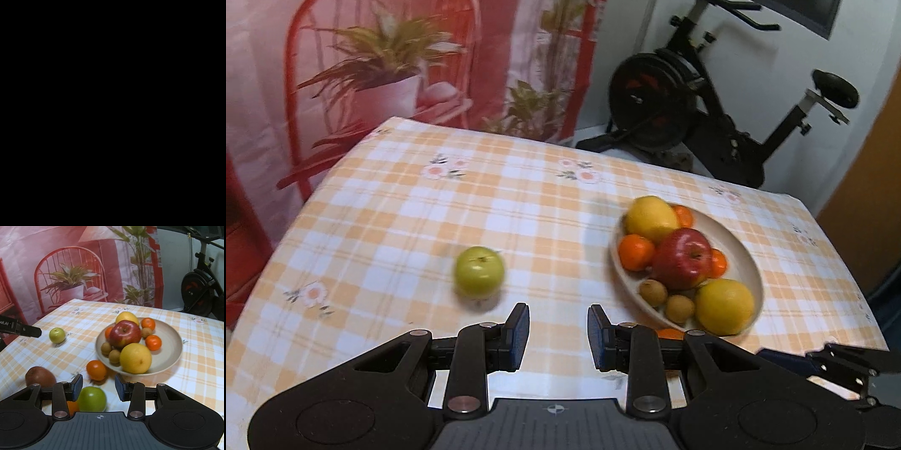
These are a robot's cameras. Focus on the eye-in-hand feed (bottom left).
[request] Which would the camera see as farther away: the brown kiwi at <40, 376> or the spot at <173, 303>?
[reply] The spot at <173, 303> is deeper.
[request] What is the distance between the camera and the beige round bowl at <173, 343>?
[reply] The camera is 0.275 m from the beige round bowl at <173, 343>.
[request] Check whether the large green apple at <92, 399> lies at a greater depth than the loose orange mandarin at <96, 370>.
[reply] No
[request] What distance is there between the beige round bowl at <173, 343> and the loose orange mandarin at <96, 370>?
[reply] My estimate is 0.185 m.
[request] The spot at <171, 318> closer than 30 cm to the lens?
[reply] No
